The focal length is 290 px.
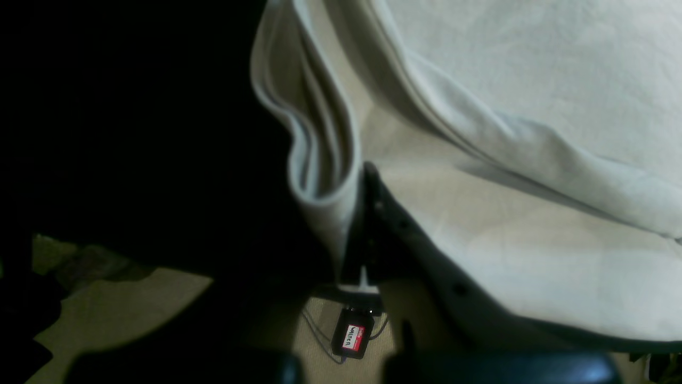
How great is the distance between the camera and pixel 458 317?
0.187 ft

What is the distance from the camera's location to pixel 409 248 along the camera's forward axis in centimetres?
7.6

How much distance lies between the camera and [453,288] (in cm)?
6.4

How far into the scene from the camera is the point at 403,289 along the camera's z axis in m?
0.080

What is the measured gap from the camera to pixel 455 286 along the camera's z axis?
0.213 feet

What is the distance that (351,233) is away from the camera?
10.4 cm
